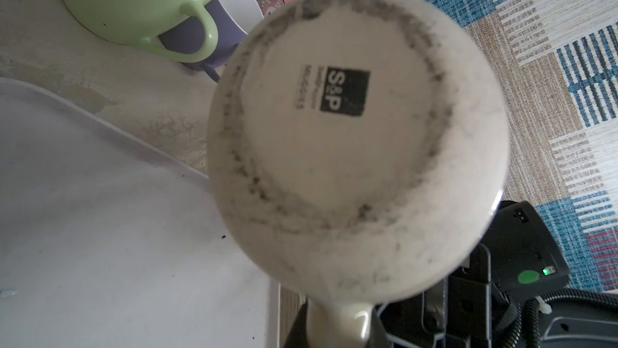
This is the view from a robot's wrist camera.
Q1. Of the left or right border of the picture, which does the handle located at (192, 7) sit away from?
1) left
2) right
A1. 2)

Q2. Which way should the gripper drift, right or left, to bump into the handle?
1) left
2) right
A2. 1)

